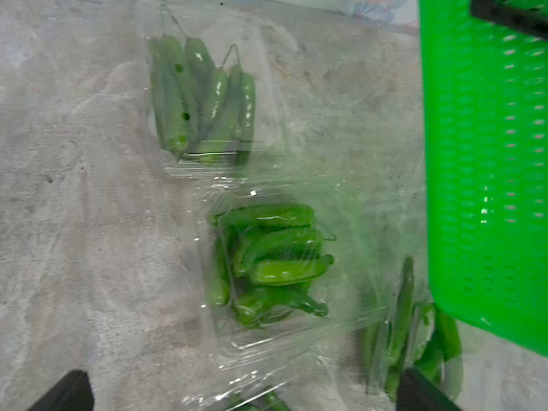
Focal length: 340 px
Gripper frame: the green basket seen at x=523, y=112's up/down offset from the tool axis?
3.3 cm up
left or right of the gripper, the curved green pepper seen at x=274, y=272?
Right
Which way must you shift to be aligned with the green basket: left or right?
Right
How far must you still advance to be level with the curved green pepper seen at x=274, y=272?
16.4 cm
